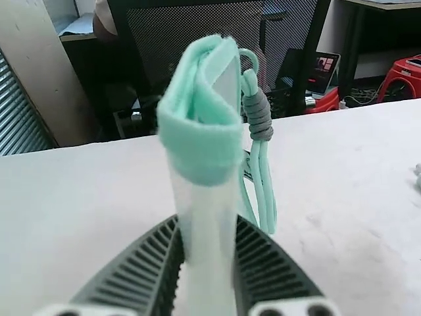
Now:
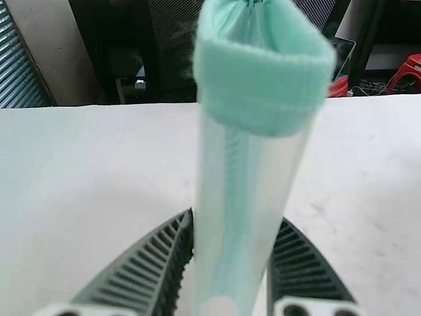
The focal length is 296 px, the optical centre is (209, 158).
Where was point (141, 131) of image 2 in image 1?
[140, 163]
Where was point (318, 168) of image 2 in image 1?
[311, 182]
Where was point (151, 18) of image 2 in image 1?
[142, 55]
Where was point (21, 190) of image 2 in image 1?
[29, 231]
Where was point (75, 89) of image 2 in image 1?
[75, 127]
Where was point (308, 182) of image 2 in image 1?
[302, 196]
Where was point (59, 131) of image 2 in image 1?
[62, 171]
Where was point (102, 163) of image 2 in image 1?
[104, 198]
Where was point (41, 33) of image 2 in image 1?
[38, 78]
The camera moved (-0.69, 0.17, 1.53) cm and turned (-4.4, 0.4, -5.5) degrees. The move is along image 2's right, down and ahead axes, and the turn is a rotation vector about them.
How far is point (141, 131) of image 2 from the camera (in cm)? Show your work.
In image 1: (140, 163)
Lens distortion: small
With the camera's turn undone = (140, 163) rotated by (4.4, -0.4, 5.5) degrees = (139, 133)
Parallax in x = 139 - 141 = -2 px, too small to triangulate
Depth ≈ 39.0 cm
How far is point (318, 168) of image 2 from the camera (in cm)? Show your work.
In image 1: (311, 182)
Lens distortion: small
With the camera's turn undone = (311, 182) rotated by (4.4, -0.4, 5.5) degrees = (307, 169)
Parallax in x = 307 - 318 = -11 px
Pixels from centre = 307 - 209 = 98 px
Depth = (focal length × move right - pixels from centre × move ahead) / parallax = (296 × (-0.69) - 98 × 1.53) / (-11) = (-204.24 - 149.94) / (-11) = -354.18 / (-11) = 32.2 cm
